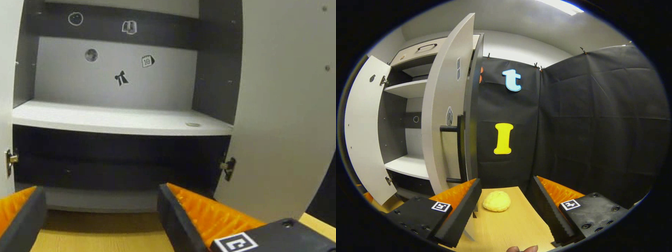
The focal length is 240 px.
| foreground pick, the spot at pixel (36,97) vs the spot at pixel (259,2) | the spot at pixel (259,2) |
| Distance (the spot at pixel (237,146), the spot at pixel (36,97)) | 54.1 centimeters |
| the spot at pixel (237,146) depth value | 47.9 centimeters |
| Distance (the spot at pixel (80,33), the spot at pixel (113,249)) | 64.5 centimeters |
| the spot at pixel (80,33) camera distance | 58.6 centimeters |
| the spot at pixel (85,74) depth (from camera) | 62.2 centimeters |
